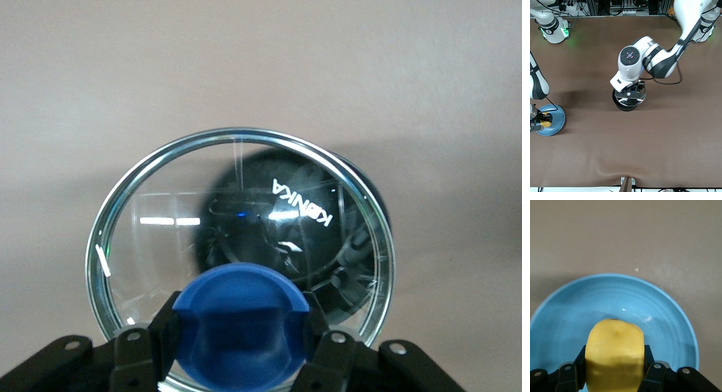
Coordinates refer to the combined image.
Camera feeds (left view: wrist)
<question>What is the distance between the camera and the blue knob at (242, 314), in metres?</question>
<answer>approx. 0.137 m</answer>
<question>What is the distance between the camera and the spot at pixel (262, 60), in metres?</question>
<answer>approx. 0.314 m</answer>
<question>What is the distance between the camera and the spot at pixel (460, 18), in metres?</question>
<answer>approx. 0.305 m</answer>
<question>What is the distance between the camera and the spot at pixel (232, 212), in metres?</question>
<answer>approx. 0.262 m</answer>
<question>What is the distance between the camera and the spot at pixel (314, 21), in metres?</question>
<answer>approx. 0.306 m</answer>
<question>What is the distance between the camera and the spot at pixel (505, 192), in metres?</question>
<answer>approx. 0.341 m</answer>
